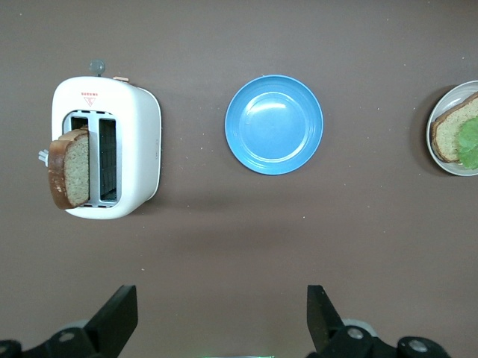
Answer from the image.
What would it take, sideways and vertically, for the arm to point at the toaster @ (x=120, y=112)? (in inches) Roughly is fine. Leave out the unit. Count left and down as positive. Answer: +7, -6
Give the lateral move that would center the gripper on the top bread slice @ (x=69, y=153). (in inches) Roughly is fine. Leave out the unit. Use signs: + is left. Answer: +9
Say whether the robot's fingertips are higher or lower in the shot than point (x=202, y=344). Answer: higher
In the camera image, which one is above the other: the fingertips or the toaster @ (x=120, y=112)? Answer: the toaster @ (x=120, y=112)
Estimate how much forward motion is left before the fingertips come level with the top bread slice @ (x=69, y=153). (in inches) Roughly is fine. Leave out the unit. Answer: 9
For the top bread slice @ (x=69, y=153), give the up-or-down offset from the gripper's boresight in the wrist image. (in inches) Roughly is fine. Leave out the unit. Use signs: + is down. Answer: -3
